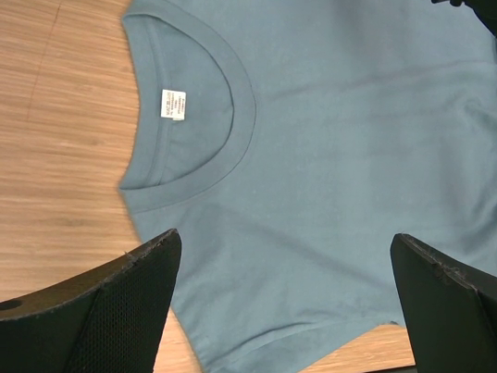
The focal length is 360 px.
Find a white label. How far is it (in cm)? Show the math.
Location: (173, 99)
Endpoints: (172, 118), (174, 91)
Size in the image = √((174 − 172)² + (118 − 91)²) = 27 px
True size ≈ 2.6 cm
Depth = focal length × true size / size in the image = 360 × 2.6 / 27 = 34.7 cm
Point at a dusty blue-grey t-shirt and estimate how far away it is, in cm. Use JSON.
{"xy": [358, 115], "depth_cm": 42.2}
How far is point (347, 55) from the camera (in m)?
0.421
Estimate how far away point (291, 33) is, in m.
0.391
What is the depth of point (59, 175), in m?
0.293
